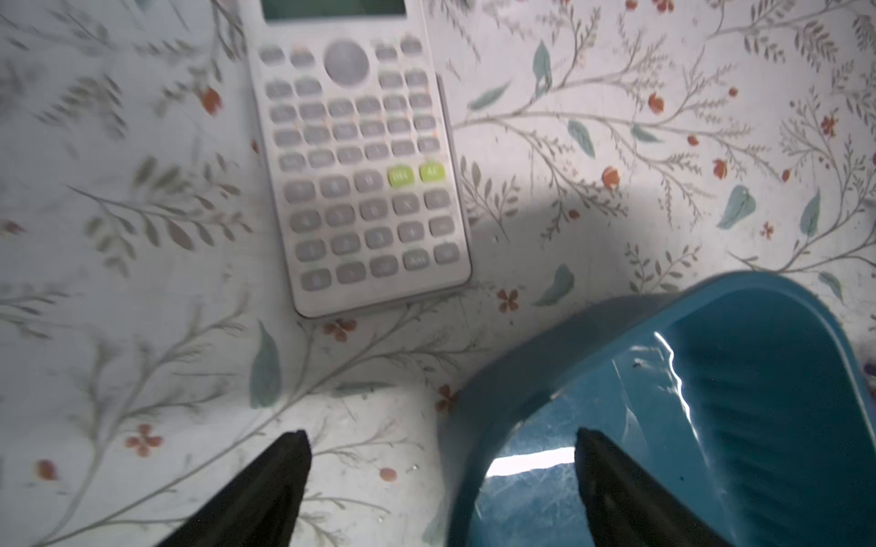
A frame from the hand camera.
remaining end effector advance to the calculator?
2.8 inches.
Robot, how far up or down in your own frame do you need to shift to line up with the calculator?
Up 2.6 inches.
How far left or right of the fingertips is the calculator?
Left 1.2 inches.
